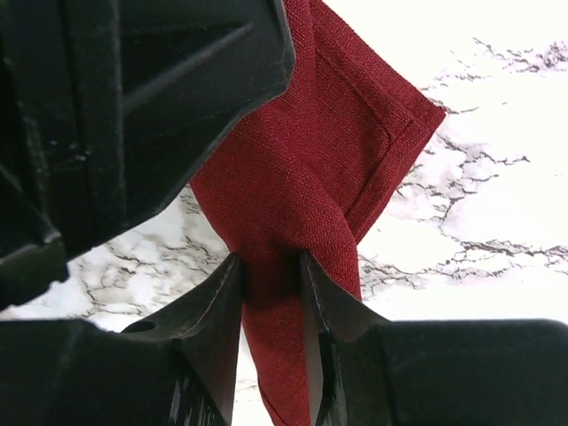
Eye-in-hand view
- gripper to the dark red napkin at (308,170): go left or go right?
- Right.
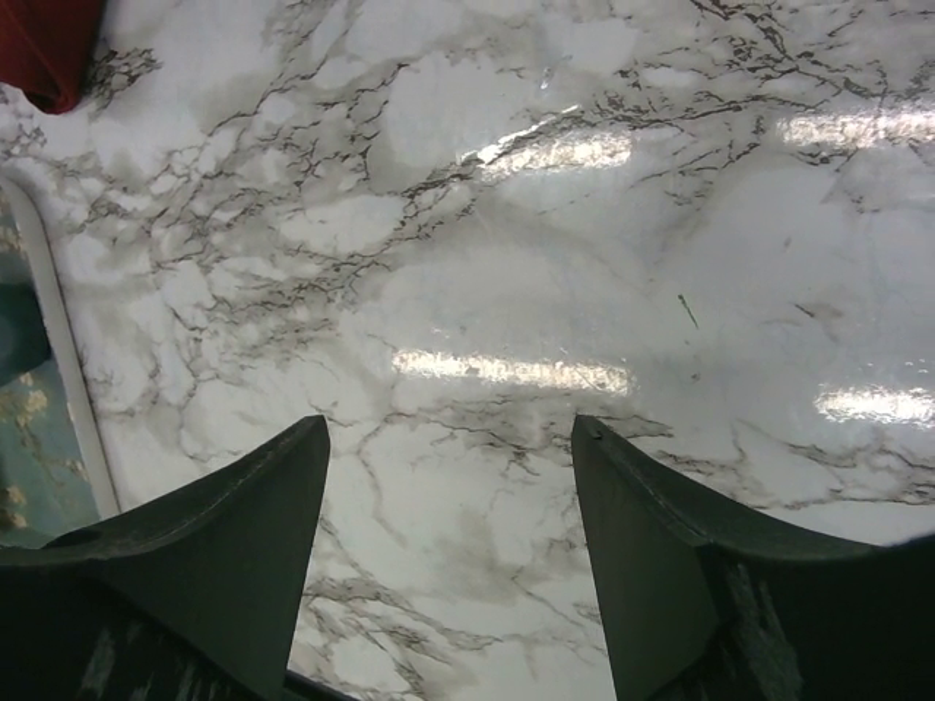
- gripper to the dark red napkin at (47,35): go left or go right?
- Left.
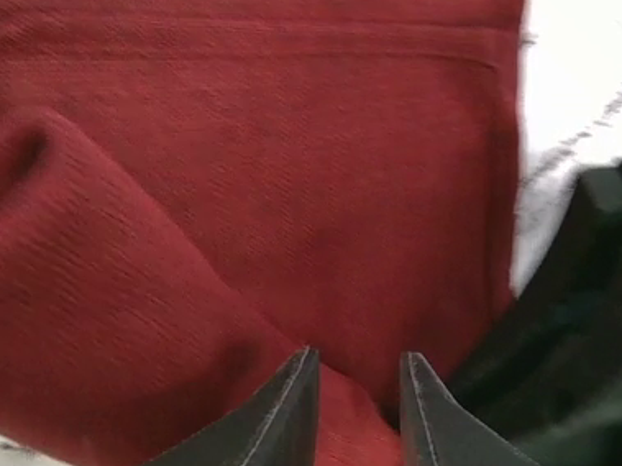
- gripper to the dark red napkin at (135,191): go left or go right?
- Left.
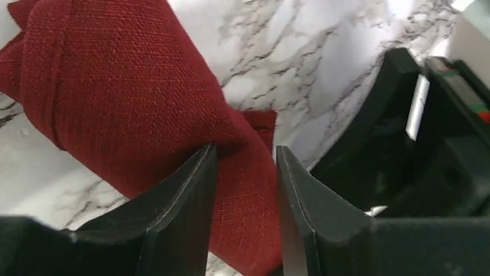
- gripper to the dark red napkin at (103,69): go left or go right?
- Left.
